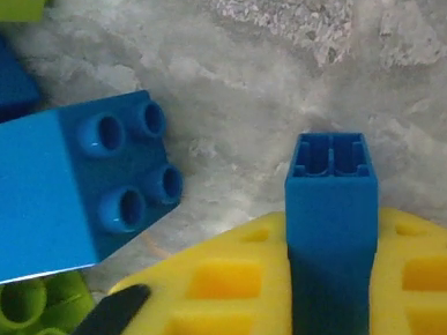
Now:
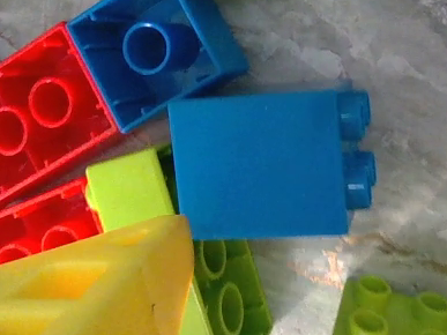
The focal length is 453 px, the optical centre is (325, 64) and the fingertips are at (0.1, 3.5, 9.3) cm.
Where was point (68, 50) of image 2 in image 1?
out of view
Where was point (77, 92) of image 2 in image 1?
out of view
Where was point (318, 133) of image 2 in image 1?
[51, 158]
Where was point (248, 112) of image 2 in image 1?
out of view
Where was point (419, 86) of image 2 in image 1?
[214, 86]
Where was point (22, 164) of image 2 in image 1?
out of view
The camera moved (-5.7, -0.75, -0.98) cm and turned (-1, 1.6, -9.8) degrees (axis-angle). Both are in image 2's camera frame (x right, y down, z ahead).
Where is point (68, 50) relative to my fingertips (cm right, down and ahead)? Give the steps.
Match in image 1: out of view, so can't triangulate
Depth ≈ 11.9 cm
Right of the camera = (x - centre x) * depth / focal length = (68 - 325) * 11.9 / 453 = -6.8 cm
Down from the camera = (y - centre y) * depth / focal length = (50 - 64) * 11.9 / 453 = -0.4 cm
From the fingertips = (right, down, depth) - fingertips = (-6.8, -0.4, 11.9) - (0.1, 3.5, 9.3) = (-6.9, -3.9, 2.6) cm
Between the fingers? no
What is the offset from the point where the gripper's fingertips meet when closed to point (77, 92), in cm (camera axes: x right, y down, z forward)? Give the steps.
Match in image 1: out of view, so can't triangulate
Depth ≈ 11.7 cm
Right of the camera = (x - centre x) * depth / focal length = (77 - 325) * 11.7 / 453 = -6.4 cm
Down from the camera = (y - centre y) * depth / focal length = (92 - 64) * 11.7 / 453 = 0.7 cm
From the fingertips = (right, down, depth) - fingertips = (-6.4, 0.7, 11.7) - (0.1, 3.5, 9.3) = (-6.5, -2.8, 2.4) cm
Between the fingers? no
